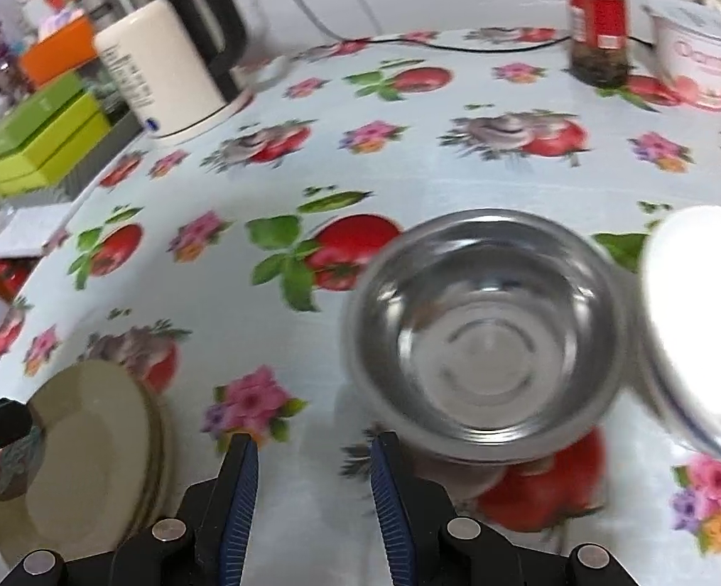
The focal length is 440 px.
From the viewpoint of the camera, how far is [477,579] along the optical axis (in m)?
0.06

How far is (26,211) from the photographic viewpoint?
22.35 inches

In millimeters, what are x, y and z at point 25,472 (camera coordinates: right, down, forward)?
(-215, 114, 204)

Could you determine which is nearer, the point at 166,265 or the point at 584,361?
the point at 584,361

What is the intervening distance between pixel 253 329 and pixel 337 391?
2.86 inches

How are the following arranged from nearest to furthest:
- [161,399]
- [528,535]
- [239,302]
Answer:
[528,535] → [161,399] → [239,302]

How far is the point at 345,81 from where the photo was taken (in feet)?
1.51

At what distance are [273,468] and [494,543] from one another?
153 mm

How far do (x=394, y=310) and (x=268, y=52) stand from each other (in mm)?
685

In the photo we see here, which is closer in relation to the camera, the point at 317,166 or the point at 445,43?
the point at 317,166

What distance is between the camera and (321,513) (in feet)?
0.59

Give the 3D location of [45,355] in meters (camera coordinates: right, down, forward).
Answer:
(-0.275, 0.050, 0.308)

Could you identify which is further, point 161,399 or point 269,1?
point 269,1

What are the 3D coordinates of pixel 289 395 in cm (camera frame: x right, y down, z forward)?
(-3.7, 5.4, 22.4)

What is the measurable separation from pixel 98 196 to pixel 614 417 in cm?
55.7

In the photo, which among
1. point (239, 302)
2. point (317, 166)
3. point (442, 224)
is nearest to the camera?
point (442, 224)

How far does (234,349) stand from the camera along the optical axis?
0.834 ft

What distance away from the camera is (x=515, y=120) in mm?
332

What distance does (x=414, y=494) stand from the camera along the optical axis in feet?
0.28

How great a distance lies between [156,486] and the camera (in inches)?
7.41

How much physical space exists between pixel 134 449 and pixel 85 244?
30.3 cm

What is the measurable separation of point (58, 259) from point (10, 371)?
0.14m

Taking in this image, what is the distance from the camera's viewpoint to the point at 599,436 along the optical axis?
0.17 m
